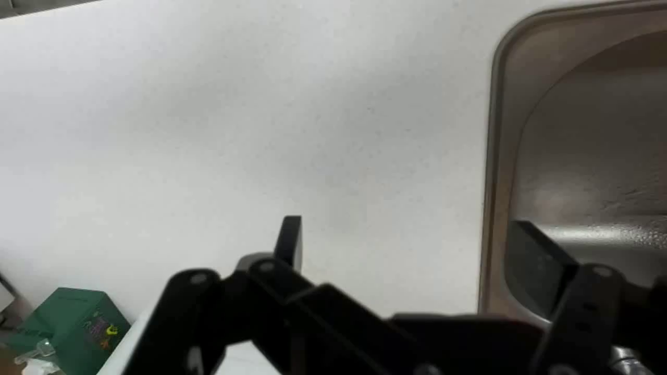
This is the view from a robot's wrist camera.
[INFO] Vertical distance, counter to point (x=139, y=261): 0.0 cm
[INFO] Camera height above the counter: 33.2 cm
